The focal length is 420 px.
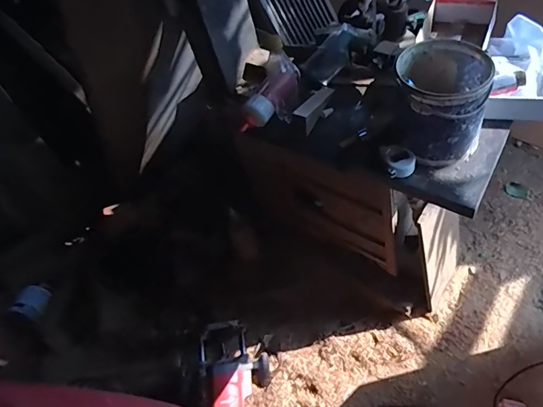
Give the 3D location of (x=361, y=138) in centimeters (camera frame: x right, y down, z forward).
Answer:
(20.3, -14.8, 91.5)

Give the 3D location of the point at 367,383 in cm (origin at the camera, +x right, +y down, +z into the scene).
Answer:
(32.7, 59.9, 144.8)

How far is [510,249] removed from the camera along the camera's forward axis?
1611 millimetres

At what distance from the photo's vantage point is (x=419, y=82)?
2.818 ft

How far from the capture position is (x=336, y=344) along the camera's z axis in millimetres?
1524

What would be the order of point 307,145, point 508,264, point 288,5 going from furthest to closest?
point 288,5 → point 508,264 → point 307,145

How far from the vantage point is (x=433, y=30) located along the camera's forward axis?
3.337 ft

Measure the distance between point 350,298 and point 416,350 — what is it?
0.934 feet

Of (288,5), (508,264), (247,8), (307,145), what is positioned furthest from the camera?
(288,5)

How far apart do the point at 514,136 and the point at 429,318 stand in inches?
41.84

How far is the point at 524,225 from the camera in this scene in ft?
5.433

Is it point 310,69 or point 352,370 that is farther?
point 352,370

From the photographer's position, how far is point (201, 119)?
1.837 metres

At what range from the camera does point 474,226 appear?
1.700 metres

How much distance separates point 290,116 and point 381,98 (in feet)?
0.740

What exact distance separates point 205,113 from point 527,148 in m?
1.529

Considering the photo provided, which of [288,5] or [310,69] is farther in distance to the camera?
[288,5]

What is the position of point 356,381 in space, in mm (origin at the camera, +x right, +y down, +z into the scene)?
(295, 594, 1458)

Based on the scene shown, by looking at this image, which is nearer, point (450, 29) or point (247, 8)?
point (450, 29)

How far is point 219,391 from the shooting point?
1427mm

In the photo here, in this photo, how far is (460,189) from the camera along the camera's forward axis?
779mm

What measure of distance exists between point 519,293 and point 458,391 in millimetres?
457

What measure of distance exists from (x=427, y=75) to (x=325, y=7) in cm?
125.8
